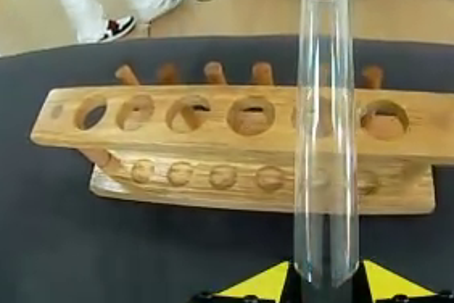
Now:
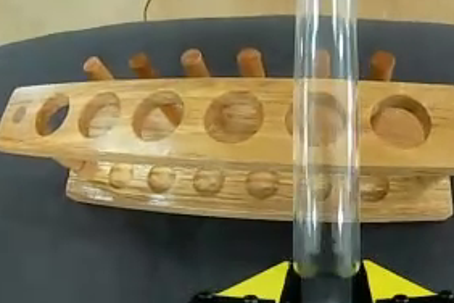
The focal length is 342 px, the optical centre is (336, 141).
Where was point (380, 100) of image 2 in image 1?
[367, 103]
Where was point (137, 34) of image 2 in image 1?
[158, 48]
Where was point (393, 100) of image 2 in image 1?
[378, 104]
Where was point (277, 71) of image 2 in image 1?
[285, 81]
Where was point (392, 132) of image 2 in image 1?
[377, 130]
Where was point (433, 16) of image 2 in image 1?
[430, 36]
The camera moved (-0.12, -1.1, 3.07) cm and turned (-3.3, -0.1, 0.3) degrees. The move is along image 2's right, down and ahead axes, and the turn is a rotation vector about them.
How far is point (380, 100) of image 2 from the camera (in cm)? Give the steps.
In image 1: (367, 103)
Lens distortion: small
Without the rotation = (367, 103) rotated by (3.3, 0.1, -0.3) degrees = (368, 83)
Shift in y = 83 − 100 = -17 px
Pixels from centre = 83 − 141 = -58 px
Depth = (focal length × move down − pixels from centre × move ahead) / shift = (342 × (-1.1) − (-58) × 3.07) / (-17) = (-376.2 − (-178.06)) / (-17) = -198.14 / (-17) = 11.7 cm
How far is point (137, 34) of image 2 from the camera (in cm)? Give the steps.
In image 1: (158, 48)
Lens distortion: too large to triangulate
Estimated depth ≈ 23.8 cm
